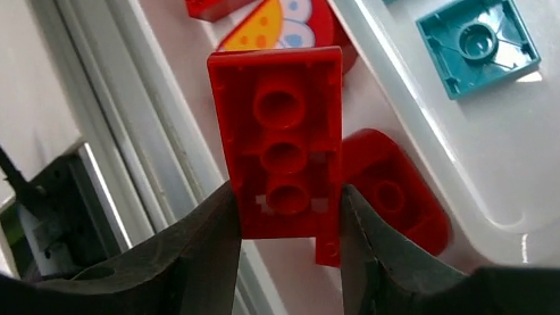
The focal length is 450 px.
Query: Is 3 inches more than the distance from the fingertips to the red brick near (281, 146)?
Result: Yes
